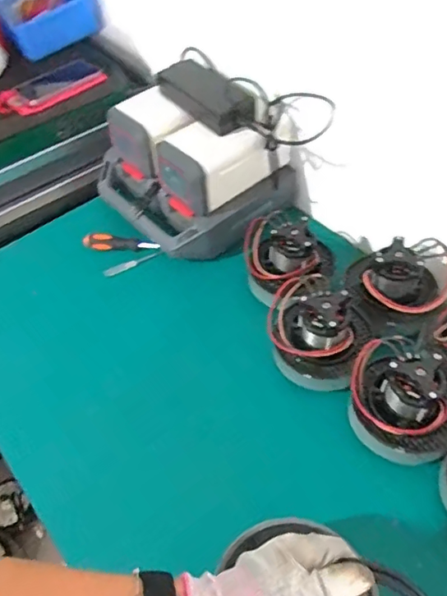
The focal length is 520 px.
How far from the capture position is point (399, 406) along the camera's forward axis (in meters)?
0.62

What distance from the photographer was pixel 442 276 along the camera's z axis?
730 mm

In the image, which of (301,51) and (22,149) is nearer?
(22,149)

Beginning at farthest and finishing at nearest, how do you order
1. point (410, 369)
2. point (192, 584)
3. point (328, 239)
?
1. point (328, 239)
2. point (410, 369)
3. point (192, 584)

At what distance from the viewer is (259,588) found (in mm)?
360

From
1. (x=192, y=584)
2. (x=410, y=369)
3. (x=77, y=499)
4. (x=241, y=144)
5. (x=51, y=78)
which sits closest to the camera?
(x=192, y=584)

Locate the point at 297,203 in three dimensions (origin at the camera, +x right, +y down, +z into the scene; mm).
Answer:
(127, -162, 902)

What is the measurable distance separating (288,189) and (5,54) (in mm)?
601

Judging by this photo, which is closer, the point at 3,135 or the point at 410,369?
the point at 410,369

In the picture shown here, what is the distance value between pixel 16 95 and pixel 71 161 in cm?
14.4

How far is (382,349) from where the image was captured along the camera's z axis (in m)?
0.67

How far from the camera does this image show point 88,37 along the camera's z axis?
1103 millimetres

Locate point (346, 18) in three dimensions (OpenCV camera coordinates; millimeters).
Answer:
(450, -1028, 1946)

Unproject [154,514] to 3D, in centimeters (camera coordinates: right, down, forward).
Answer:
(-16.2, 50.5, 121.5)

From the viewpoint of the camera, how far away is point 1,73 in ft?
3.31

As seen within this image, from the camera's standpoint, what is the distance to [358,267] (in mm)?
771

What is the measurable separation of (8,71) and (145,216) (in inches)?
18.17

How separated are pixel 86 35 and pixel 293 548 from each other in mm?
1083

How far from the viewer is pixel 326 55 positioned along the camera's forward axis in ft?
6.51

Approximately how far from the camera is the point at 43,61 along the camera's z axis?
1.03m

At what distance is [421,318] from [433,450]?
176 millimetres

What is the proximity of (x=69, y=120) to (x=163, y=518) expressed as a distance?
89.0 cm
